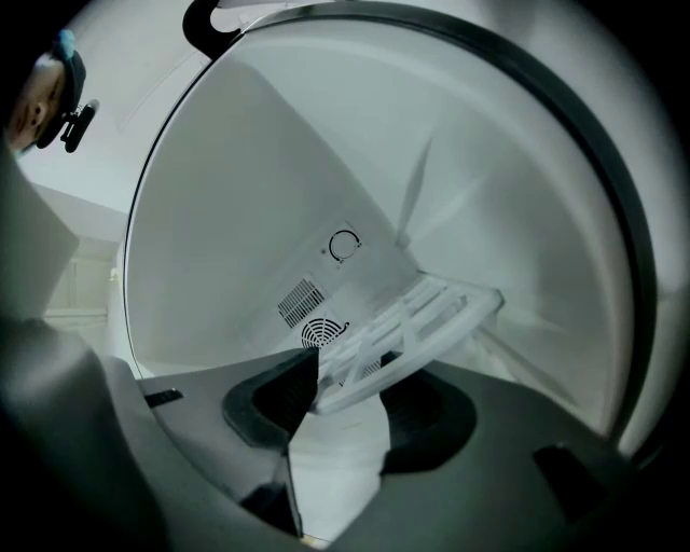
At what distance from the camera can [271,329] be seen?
271 mm

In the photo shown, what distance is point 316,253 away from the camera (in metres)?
0.235

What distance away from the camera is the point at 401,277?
207mm

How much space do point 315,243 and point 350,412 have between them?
0.295 meters

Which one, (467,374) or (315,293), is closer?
(467,374)

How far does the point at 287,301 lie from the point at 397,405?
222 millimetres

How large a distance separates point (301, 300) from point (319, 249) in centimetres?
8.5

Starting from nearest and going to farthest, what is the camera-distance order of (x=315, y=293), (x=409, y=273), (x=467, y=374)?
(x=467, y=374)
(x=409, y=273)
(x=315, y=293)

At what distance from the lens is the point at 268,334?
27.4 cm

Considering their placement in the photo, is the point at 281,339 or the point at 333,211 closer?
the point at 333,211

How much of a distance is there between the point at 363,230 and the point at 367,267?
0.051 m

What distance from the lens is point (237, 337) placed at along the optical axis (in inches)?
10.95

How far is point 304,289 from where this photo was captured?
0.808 feet

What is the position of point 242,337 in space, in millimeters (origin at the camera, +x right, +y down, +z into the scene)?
(-208, 131, 284)

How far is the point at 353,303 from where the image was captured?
0.227 meters

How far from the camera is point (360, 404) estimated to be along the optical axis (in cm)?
23.1

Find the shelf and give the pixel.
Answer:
(405,330)

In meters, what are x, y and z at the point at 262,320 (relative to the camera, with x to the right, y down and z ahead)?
(-0.152, 0.088, 0.275)
